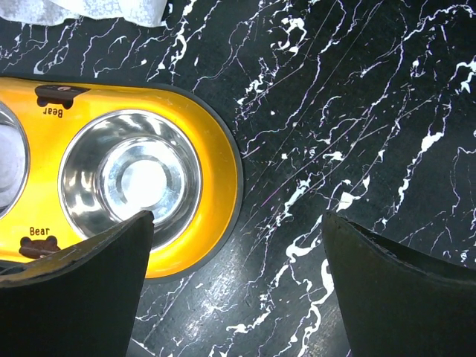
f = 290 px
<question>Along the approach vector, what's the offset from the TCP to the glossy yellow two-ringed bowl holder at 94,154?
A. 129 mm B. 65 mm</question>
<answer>A.</answer>
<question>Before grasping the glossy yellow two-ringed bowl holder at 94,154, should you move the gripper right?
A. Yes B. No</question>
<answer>B.</answer>
